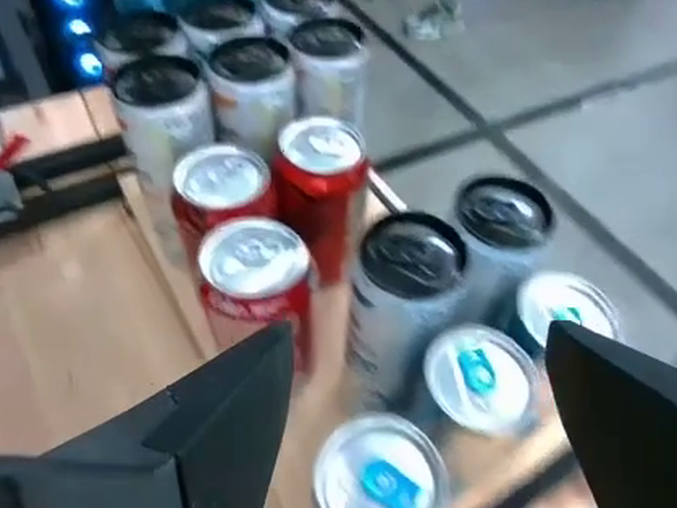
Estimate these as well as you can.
From the fingertips, the distance to the tall can near (327, 41) comes to 309mm.
Seen from the camera, the red cola can near (254, 256) lies at a depth of 279mm.
